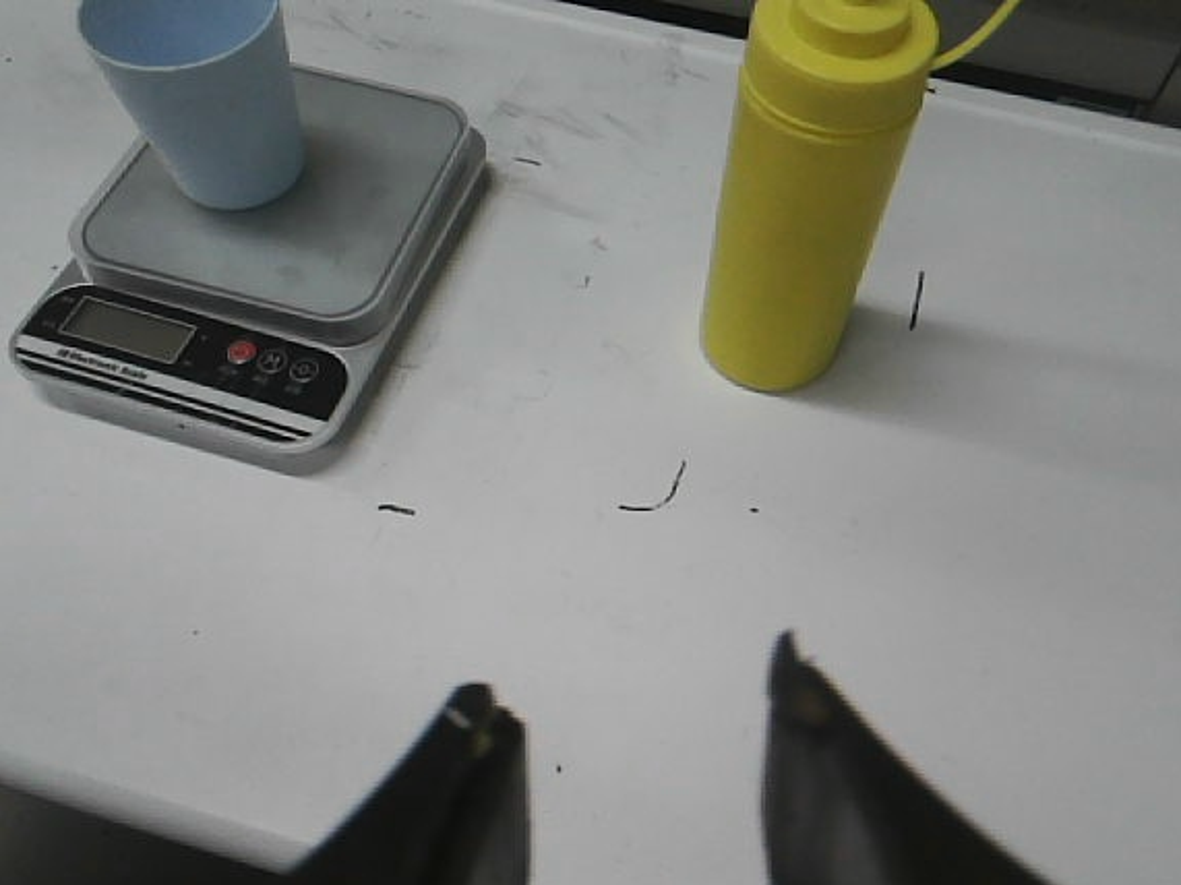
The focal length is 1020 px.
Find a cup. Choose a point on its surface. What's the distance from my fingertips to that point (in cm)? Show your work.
Where the fingertips would meet: pixel (646, 751), depth: about 11.7 cm
Cup: pixel (197, 71), depth: about 37.7 cm
Ahead = object depth - fingertip depth = 37.7 - 11.7 = 26.0 cm
Right of the fingertips: about -15.8 cm
Down from the fingertips: about -17.9 cm
Distance = sqrt(ahead^2 + right^2 + down^2) = sqrt(26.0^2 + (-15.8)^2 + (-17.9)^2) = 35.3 cm
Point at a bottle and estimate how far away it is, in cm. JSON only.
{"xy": [830, 83], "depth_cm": 31.7}
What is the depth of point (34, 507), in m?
0.414
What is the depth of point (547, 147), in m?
0.536
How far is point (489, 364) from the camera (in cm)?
46.0
